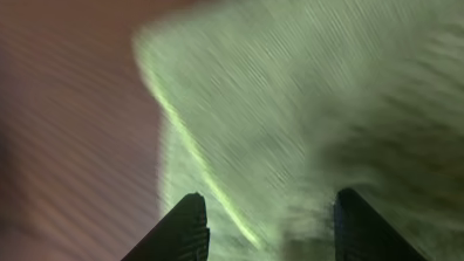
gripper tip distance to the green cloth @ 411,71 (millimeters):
67
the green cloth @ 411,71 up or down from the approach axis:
up
